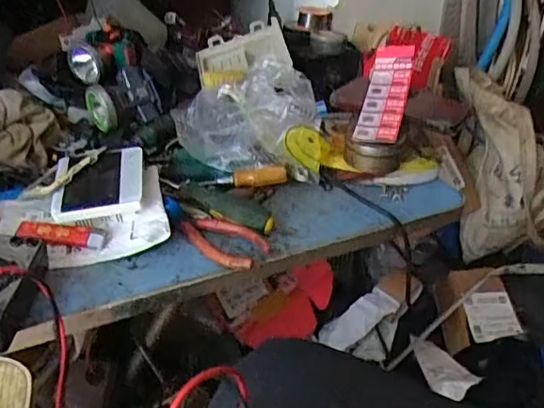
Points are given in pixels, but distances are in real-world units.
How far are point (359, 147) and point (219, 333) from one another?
0.39 metres

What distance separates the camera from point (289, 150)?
65.6 cm

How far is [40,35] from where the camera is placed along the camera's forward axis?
0.75m

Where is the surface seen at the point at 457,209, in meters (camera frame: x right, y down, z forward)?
(0.221, 0.006, 0.662)

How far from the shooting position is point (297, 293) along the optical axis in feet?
2.84

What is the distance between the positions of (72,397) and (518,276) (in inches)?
28.10

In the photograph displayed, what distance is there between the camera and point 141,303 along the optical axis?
493mm

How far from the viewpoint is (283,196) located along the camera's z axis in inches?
25.12

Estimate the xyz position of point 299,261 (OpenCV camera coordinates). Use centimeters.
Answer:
(2.9, 6.1, 58.4)

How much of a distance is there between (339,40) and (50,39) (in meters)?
0.41

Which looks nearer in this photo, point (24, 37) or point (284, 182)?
point (284, 182)

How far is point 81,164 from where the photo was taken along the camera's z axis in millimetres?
565

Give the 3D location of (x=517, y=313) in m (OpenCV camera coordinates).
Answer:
(0.400, 0.179, 0.908)

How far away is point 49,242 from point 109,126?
0.20 m

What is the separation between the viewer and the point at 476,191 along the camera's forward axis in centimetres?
92.1

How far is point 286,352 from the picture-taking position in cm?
87.9

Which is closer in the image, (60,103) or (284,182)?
(284,182)

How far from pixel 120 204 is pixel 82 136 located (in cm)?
19.5

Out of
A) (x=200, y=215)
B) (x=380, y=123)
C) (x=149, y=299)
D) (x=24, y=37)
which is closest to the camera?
(x=149, y=299)

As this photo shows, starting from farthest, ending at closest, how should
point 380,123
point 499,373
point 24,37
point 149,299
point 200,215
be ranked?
point 499,373 > point 24,37 > point 380,123 > point 200,215 > point 149,299

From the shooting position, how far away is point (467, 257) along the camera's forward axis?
0.98 metres

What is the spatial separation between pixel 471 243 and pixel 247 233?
20.99 inches

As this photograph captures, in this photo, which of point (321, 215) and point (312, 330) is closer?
point (321, 215)
